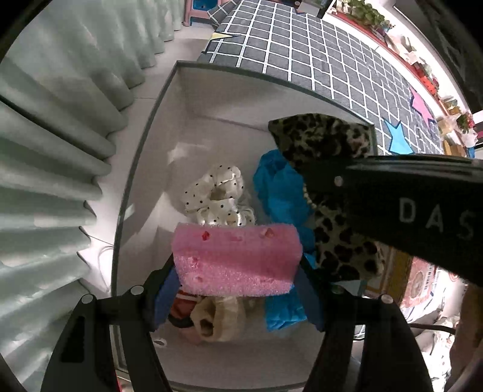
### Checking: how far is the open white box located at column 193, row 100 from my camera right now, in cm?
17.9 centimetres

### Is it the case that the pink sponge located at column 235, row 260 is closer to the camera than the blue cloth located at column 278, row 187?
yes

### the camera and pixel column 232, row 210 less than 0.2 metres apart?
yes

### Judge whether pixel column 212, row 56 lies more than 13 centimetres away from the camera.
yes

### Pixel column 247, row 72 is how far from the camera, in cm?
13.0 centimetres

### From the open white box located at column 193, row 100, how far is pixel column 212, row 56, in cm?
13.4 centimetres

